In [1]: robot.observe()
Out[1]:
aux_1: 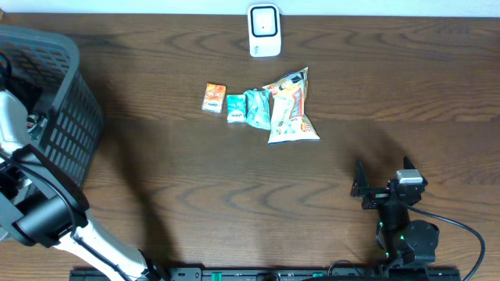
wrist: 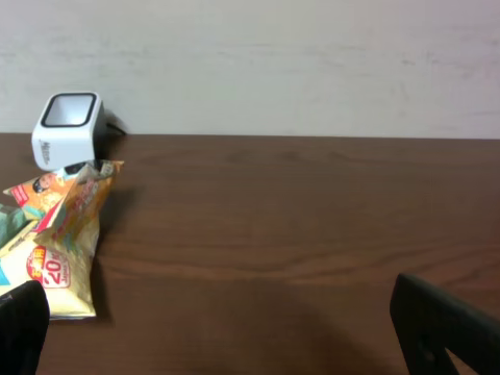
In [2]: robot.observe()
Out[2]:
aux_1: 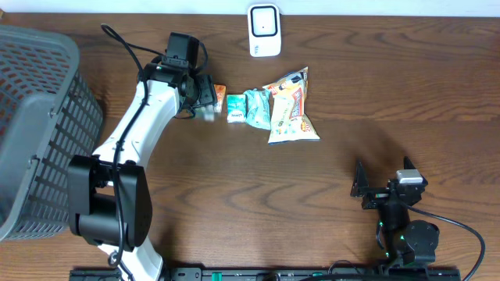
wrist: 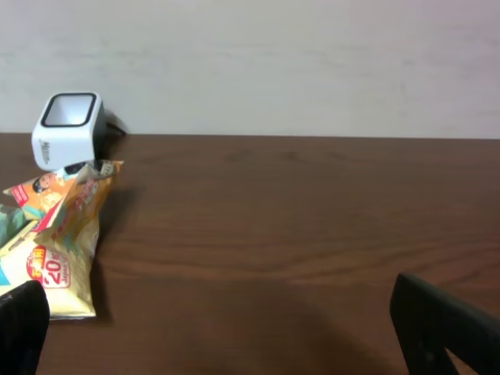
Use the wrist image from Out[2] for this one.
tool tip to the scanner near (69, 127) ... 44.9cm
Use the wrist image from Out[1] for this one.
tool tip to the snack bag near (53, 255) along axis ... 14.7cm
